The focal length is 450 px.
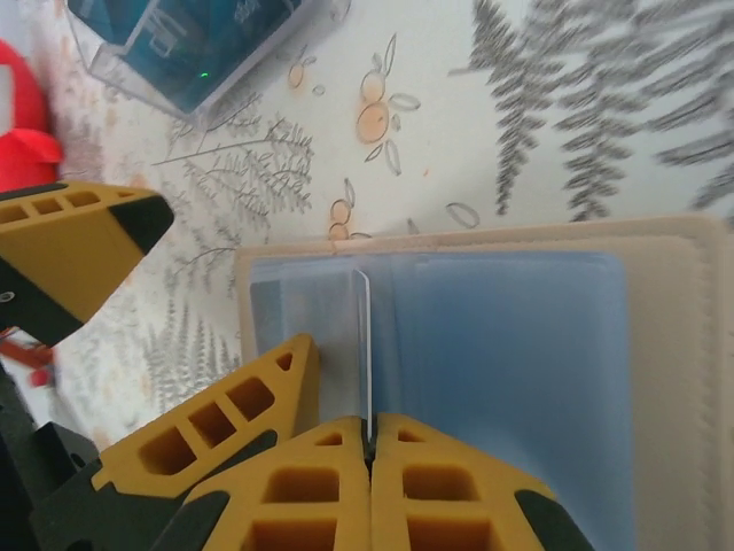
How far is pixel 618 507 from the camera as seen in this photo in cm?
8.6

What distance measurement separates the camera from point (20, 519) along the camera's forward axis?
112 millimetres

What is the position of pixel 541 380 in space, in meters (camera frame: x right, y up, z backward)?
(0.036, -0.022, -0.094)

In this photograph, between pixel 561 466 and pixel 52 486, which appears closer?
pixel 561 466

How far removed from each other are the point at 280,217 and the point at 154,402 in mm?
205

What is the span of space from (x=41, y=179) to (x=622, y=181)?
1.685 feet

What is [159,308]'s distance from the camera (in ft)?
0.91

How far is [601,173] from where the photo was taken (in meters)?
0.09

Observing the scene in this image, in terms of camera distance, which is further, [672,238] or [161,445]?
[161,445]

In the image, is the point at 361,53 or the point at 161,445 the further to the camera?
the point at 361,53

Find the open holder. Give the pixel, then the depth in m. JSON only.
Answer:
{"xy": [516, 367], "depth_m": 0.098}

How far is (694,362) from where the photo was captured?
0.260 ft

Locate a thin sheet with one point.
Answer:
(367,344)

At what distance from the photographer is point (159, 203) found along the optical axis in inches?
7.21

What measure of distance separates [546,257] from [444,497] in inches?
2.02

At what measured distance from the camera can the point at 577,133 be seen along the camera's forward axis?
9.0 cm

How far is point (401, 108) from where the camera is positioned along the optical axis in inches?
4.82

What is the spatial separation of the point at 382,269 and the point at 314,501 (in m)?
0.07

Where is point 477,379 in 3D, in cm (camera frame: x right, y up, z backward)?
(2.6, -2.4, -10.5)
